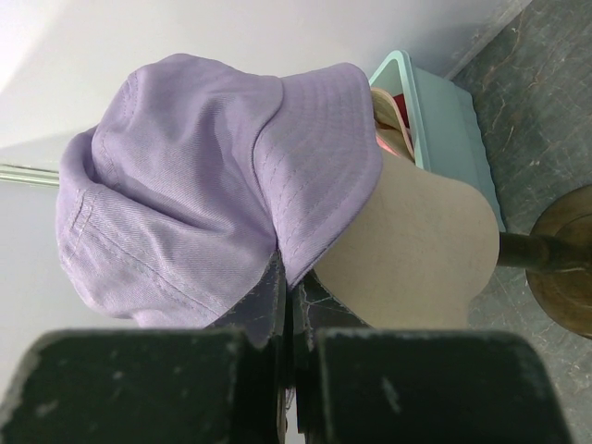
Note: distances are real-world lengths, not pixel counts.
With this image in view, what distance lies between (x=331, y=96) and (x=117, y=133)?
0.090 meters

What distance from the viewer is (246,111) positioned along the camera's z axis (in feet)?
0.474

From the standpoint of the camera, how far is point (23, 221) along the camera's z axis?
84.3cm

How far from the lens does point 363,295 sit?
15.1cm

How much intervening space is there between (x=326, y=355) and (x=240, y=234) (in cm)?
10.4

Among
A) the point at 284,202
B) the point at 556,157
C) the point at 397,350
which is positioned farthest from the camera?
the point at 556,157

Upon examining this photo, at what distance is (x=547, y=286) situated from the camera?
38.5 cm

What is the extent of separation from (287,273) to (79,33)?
575 mm

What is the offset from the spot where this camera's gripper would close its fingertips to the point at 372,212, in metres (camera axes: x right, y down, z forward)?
(0.036, -0.022, 0.012)

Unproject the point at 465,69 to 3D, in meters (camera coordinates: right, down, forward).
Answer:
(0.264, -0.239, 0.558)

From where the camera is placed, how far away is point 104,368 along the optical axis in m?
0.032

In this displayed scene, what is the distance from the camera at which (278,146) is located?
13.2cm

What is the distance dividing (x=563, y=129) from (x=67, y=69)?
2.316 ft

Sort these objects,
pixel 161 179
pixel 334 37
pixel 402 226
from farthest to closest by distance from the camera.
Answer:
pixel 334 37 → pixel 402 226 → pixel 161 179

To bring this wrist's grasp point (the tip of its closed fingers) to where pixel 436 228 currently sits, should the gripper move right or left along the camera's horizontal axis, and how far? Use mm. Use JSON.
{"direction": "right", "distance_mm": 74}

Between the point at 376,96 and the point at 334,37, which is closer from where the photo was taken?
the point at 376,96

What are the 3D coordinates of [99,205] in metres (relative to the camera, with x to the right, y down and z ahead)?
(-0.079, -0.007, 0.144)

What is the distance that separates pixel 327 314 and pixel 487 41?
0.584 meters

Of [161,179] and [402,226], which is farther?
[402,226]

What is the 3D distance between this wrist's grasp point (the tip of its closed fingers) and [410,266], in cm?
5.9

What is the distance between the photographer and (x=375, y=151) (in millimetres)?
125

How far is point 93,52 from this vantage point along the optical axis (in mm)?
542

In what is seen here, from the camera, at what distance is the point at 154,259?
0.460ft

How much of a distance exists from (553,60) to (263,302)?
506 millimetres

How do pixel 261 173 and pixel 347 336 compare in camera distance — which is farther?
pixel 261 173

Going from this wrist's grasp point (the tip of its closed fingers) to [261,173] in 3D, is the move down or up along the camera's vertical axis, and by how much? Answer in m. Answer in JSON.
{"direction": "up", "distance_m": 0.035}

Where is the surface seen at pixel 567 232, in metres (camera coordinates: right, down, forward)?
(0.283, 0.010, 0.372)
